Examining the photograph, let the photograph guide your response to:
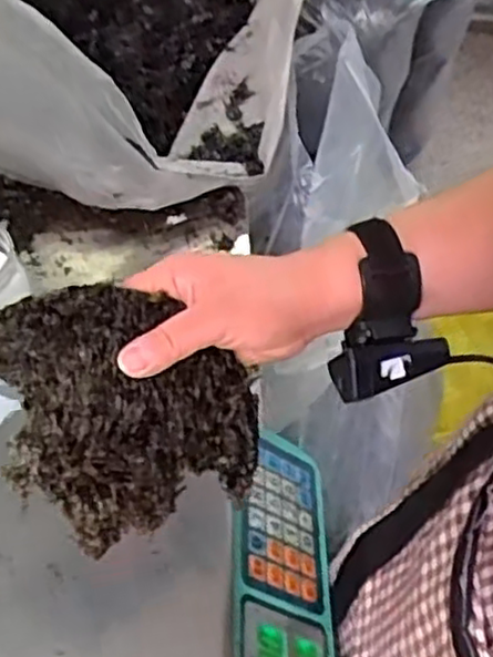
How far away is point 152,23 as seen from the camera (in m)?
1.12

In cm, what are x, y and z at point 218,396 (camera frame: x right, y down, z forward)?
(-1.7, 4.0, 46.4)

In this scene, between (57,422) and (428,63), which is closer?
(57,422)

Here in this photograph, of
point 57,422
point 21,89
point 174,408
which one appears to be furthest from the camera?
point 21,89

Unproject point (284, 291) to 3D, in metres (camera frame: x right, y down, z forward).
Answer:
(0.021, -0.021, 0.430)

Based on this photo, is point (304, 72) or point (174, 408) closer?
point (174, 408)

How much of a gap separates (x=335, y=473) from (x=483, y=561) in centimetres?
62.1

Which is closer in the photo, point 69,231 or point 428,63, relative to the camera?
point 69,231

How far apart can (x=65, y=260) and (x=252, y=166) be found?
0.892ft

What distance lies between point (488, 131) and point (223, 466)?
7.200ft

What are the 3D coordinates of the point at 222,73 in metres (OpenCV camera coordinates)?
(-0.034, -0.358, 1.060)

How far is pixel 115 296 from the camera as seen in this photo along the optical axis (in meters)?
0.42

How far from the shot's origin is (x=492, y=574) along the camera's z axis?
374 millimetres

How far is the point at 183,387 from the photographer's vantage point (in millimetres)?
450

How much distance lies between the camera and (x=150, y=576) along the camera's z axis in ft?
1.64

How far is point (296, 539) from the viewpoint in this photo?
1.910 feet

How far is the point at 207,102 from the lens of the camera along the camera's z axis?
103.4cm

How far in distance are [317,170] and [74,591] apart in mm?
703

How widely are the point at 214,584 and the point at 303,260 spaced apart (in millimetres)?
217

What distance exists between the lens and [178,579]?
1.650 ft

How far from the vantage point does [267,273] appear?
17.20 inches

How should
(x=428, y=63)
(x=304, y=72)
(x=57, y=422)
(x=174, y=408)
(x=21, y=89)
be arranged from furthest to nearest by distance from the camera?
(x=428, y=63) → (x=304, y=72) → (x=21, y=89) → (x=174, y=408) → (x=57, y=422)

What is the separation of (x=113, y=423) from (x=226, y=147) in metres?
0.66
